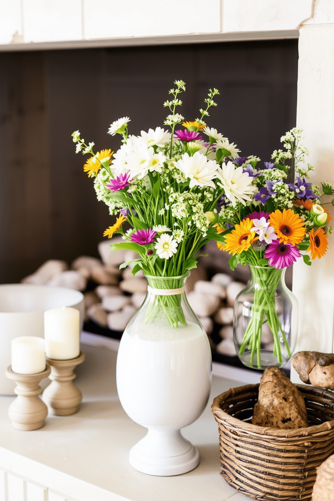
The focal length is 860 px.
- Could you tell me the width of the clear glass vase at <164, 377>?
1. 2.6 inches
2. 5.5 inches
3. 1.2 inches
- 2.
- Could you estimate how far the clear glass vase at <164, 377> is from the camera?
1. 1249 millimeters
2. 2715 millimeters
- 1.
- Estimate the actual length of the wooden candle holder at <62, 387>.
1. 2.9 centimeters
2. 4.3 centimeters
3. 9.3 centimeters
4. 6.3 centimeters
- 3.
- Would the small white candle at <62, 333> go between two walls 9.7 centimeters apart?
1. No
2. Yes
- 2.
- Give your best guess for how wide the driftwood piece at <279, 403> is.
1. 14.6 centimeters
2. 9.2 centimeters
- 2.
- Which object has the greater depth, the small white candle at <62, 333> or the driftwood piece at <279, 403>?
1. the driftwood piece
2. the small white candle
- 2.
